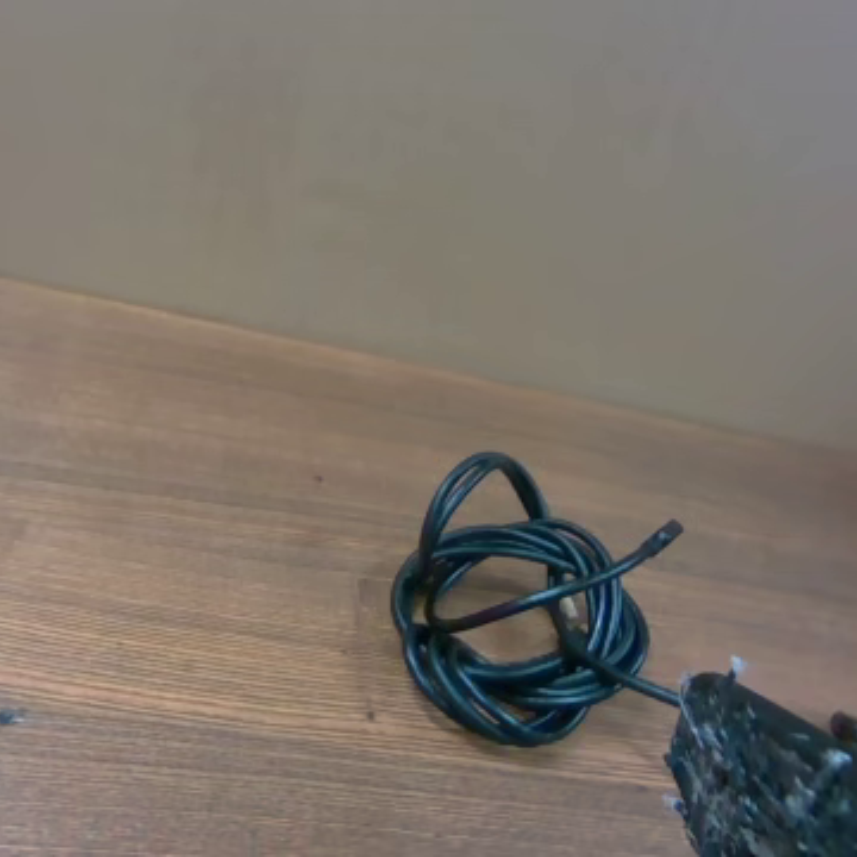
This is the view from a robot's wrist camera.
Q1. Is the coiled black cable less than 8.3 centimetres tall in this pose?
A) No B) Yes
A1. B)

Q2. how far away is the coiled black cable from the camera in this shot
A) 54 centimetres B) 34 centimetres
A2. B)

